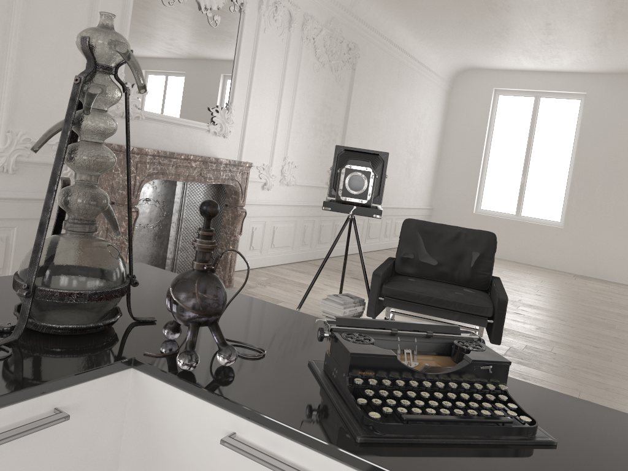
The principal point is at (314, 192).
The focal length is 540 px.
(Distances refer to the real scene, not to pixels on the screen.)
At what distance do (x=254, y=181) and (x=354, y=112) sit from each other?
2490 mm

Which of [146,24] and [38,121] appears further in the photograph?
[146,24]

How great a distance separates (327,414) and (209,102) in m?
4.73

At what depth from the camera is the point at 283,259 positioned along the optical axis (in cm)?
688

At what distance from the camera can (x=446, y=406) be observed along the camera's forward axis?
3.06 ft

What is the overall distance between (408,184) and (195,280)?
9.57 metres

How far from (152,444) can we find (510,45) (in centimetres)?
945

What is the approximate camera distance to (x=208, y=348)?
3.68ft

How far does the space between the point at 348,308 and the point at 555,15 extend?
566 cm

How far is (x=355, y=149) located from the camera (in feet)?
16.6

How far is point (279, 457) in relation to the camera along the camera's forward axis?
849mm

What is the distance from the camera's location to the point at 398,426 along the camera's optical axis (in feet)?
2.78

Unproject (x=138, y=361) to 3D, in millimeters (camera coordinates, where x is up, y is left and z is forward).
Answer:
(-317, 328, 1013)

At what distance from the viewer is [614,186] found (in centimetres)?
1007

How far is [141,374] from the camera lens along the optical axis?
101cm

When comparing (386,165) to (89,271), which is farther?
(386,165)

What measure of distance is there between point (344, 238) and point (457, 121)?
475 centimetres

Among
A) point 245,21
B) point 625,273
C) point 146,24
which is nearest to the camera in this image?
point 146,24

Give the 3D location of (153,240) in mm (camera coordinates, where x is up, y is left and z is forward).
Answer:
(-459, 1520, 5118)

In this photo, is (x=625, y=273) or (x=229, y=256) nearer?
(x=229, y=256)

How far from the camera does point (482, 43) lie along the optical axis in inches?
368

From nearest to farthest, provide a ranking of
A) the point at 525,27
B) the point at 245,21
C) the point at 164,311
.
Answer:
the point at 164,311 → the point at 245,21 → the point at 525,27

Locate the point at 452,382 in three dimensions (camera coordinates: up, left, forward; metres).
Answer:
(-0.35, -0.26, 1.00)
